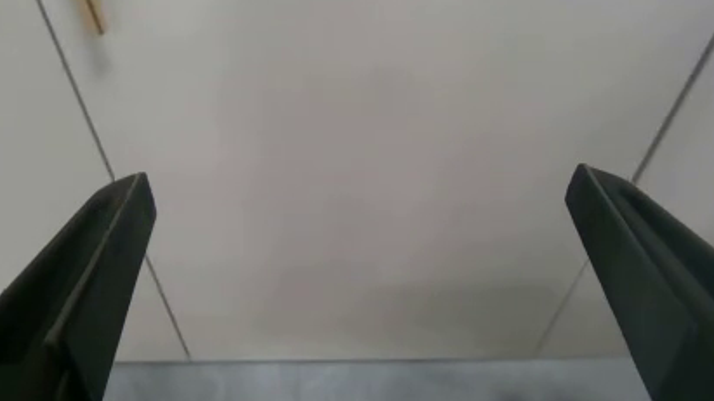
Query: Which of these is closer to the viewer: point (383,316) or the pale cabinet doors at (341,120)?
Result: The pale cabinet doors at (341,120) is the nearer one.
